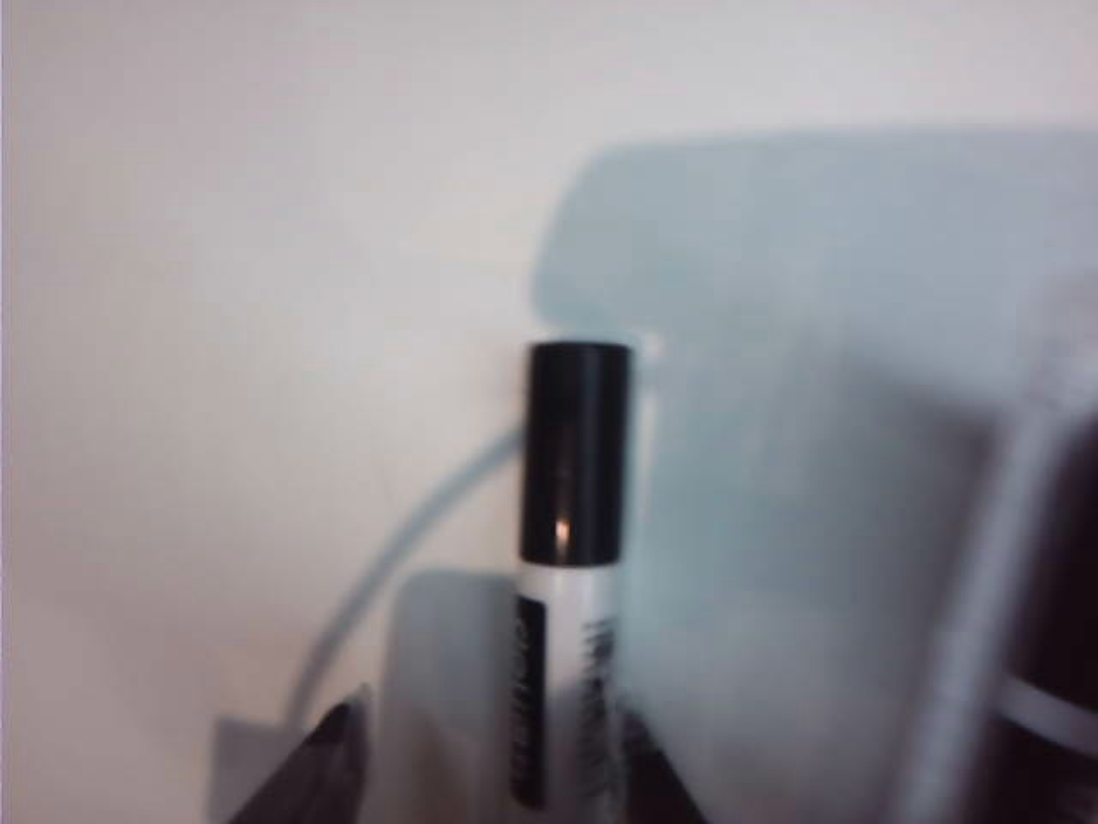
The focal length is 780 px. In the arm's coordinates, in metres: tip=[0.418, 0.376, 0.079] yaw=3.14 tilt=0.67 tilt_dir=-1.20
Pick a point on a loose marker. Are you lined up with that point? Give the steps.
Loose marker: pixel (572, 515)
Spot straight below the gripper: (531, 676)
Error right in the picture ~ 0.007 m
Error up in the picture ~ 0.024 m
Picture right, in the arm's axes = (cos(yaw), sin(yaw)) = (cos(3.14), sin(3.14)) = (-1.000, 0.002)
Picture up, in the arm's axes = (-sin(yaw), cos(yaw)) = (-0.002, -1.000)
Move = error right * picture right + error up * picture up = 0.007 * (-1.000, 0.002) + 0.024 * (-0.002, -1.000) = (-0.007, -0.024) m
Goal = tip + move = (0.418, 0.376) + (-0.007, -0.024) = (0.411, 0.352) m
Length of the move = sqrt((-0.007)**2 + (-0.024)**2) = 0.025 m
Lined up (within 0.02 m)? 0.025 >= 0.02, so no
